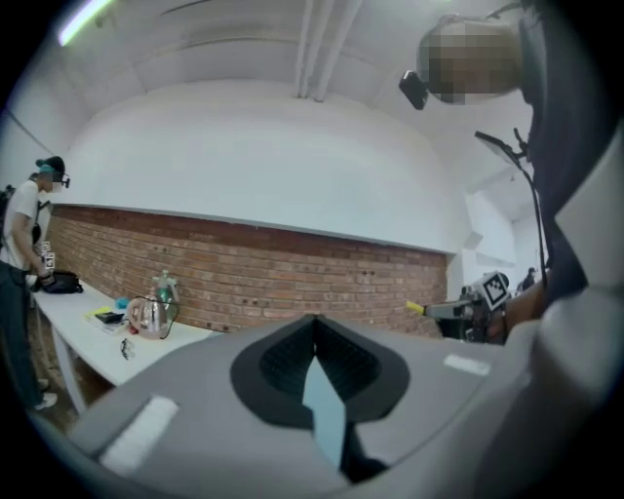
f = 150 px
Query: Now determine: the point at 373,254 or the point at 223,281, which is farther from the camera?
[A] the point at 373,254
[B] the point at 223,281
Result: [A] the point at 373,254
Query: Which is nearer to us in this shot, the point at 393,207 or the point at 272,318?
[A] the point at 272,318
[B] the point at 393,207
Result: [A] the point at 272,318
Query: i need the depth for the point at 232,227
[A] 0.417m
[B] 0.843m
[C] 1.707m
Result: [B] 0.843m
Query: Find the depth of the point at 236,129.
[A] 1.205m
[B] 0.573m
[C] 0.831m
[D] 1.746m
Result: [C] 0.831m
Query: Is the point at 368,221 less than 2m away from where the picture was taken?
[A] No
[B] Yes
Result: [B] Yes
